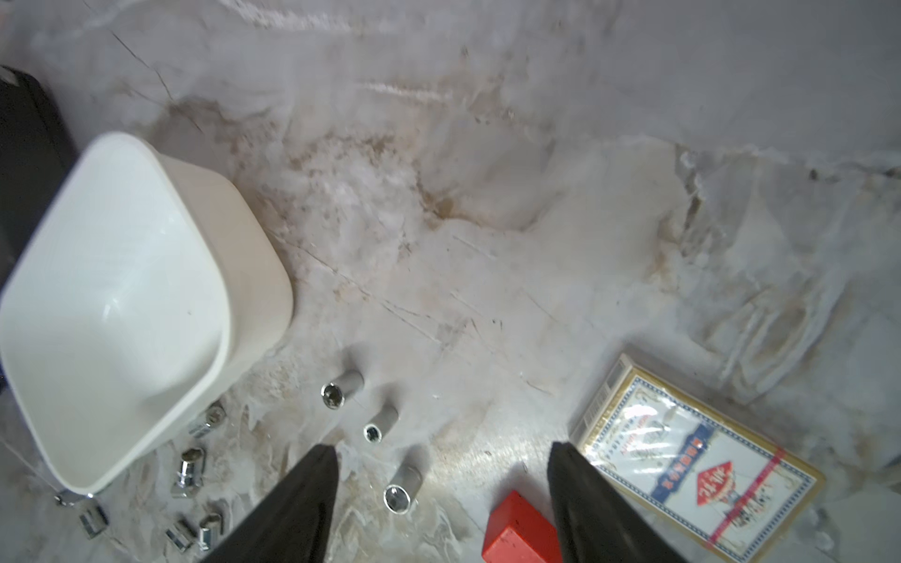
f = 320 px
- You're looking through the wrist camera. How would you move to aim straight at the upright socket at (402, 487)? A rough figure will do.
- left: 3 centimeters / down: 12 centimeters
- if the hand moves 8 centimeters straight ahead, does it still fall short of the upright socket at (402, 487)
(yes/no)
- no
